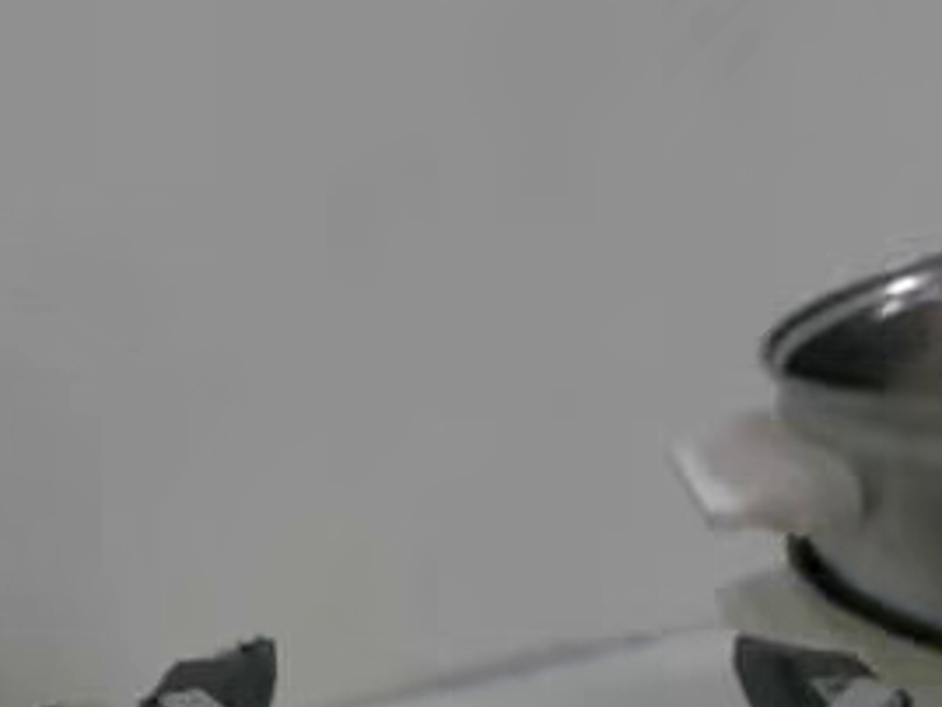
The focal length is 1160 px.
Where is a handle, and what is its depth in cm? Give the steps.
Location: (768, 484)
Opposite edges: (677, 472), (849, 472)
Apparent size = 849 - 677 = 172 px
True size: about 5.6 cm
Depth = focal length * true size / apparent size = 1160 * 5.6 / 172 = 37.8 cm
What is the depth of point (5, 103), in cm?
66.0
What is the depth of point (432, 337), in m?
0.68
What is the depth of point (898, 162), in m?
0.66
